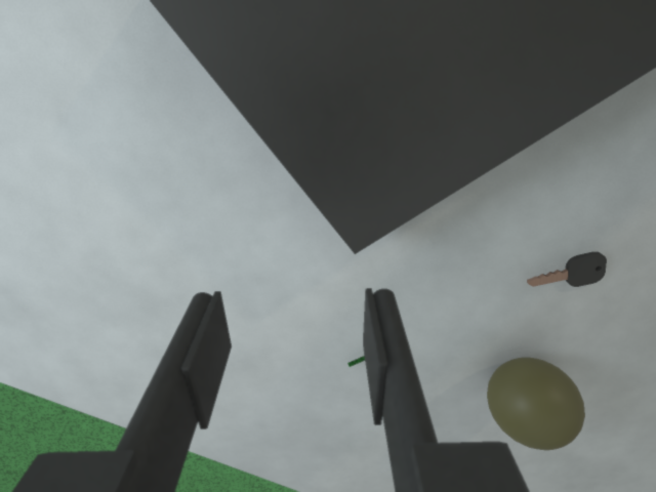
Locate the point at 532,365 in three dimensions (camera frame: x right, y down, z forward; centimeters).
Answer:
(14.4, 8.4, 25.1)

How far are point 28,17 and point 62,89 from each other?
0.106ft

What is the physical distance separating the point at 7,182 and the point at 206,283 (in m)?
0.129

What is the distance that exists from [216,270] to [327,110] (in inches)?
5.44

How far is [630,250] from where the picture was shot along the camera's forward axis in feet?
0.767

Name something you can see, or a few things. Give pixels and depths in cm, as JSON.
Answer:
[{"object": "ball", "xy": [535, 403], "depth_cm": 23.3}, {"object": "key", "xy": [576, 271], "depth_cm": 23.7}]

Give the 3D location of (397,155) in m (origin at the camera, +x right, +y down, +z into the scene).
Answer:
(0.032, -0.041, 0.162)

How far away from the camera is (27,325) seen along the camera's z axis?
26.5 centimetres

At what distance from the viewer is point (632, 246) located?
23.2cm

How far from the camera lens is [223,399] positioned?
0.997 feet

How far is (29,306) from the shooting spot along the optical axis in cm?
25.7

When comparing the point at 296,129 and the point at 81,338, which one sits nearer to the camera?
the point at 296,129

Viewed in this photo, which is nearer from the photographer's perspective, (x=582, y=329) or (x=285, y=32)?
(x=285, y=32)

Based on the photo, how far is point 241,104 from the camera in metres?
0.152

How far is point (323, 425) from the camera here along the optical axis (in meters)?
0.321

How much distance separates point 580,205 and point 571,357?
0.436 ft

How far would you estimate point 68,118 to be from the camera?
0.194 meters

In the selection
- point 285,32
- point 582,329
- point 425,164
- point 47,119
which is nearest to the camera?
point 285,32
